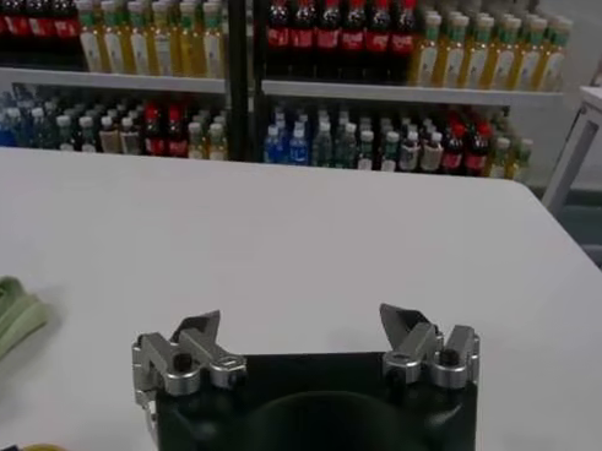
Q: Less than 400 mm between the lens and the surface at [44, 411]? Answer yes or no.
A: yes
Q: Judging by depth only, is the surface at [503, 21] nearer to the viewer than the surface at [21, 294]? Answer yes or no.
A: no
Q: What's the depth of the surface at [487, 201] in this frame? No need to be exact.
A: approx. 510 mm
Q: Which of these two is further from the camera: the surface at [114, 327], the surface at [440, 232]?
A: the surface at [440, 232]
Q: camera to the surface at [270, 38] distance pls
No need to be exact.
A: approx. 1153 mm
